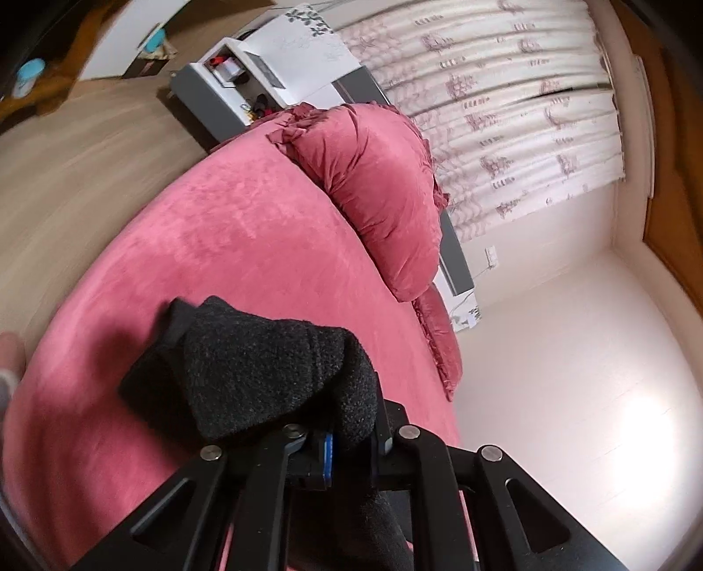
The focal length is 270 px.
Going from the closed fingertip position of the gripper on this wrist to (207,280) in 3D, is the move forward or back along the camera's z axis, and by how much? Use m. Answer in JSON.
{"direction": "forward", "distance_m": 0.172}

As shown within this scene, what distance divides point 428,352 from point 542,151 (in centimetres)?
164.1

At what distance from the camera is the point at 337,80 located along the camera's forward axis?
1.083 metres

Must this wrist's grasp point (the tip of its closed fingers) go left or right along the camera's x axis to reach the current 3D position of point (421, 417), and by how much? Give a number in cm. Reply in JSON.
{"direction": "right", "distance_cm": 23.7}

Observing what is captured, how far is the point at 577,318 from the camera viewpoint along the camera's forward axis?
76.28 inches

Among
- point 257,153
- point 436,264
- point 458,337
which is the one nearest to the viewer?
point 257,153

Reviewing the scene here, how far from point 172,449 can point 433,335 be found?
141.8 cm

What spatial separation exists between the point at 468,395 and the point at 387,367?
1885mm

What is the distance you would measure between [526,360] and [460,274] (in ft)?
3.390

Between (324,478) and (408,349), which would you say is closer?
(324,478)

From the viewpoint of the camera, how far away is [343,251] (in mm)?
764

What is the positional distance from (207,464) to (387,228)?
0.923m

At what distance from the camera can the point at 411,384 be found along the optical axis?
87.1 centimetres

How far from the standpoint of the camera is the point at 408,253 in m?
0.999

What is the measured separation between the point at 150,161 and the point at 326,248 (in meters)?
0.850

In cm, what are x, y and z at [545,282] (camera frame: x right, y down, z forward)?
(209.4, -24.8, 236.0)

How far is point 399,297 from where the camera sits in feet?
3.670

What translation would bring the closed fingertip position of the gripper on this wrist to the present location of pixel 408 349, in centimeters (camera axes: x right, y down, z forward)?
(21.7, 12.9, 85.7)

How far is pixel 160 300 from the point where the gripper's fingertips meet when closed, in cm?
22.9

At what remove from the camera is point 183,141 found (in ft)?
3.044

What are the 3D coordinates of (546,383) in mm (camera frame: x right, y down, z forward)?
(1701, 672, 1829)

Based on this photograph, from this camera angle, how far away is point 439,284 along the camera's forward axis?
7.182ft

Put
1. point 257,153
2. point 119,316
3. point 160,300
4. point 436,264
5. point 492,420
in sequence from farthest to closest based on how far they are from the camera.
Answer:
point 492,420, point 436,264, point 257,153, point 160,300, point 119,316

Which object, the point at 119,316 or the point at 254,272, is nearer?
the point at 119,316

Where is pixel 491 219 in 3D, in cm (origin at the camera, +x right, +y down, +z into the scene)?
(106.0, -64.7, 176.7)

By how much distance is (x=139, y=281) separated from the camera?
0.217 m
